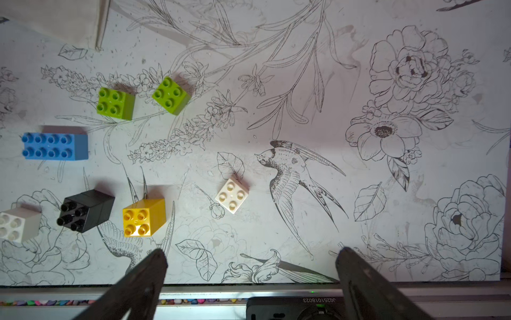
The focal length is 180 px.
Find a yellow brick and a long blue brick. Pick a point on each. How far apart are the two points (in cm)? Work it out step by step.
Yellow brick: pixel (144, 218), depth ~ 20.6 cm
Long blue brick: pixel (45, 146), depth ~ 22.5 cm
Gap across the image ~ 15.6 cm
Depth gap = 22.5 - 20.6 = 1.9 cm
Distance = sqrt(gap across the image**2 + depth gap**2) = sqrt(15.6**2 + 1.9**2) = 15.7 cm
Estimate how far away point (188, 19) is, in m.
0.23
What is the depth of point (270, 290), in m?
0.25
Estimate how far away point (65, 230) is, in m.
0.25
